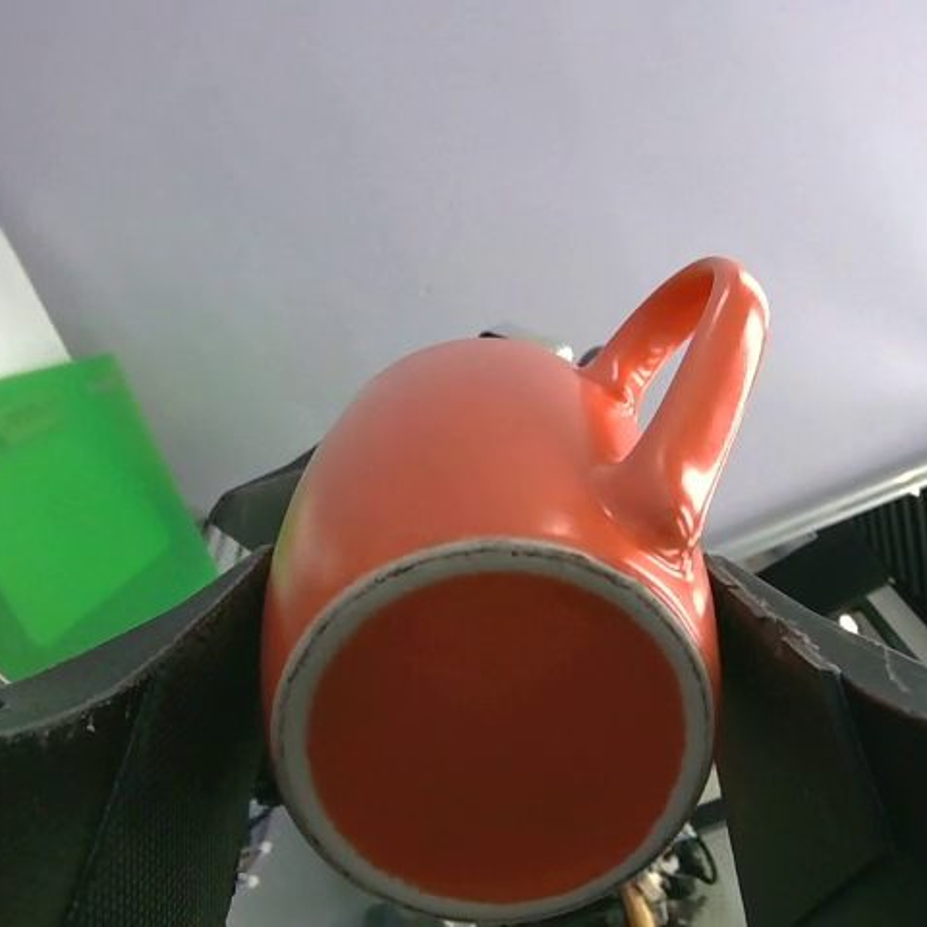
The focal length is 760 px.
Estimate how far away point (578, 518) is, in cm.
10.0
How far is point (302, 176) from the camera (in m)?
0.659
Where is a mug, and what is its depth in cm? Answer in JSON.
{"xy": [493, 632], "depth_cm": 9.8}
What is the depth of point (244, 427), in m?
0.767
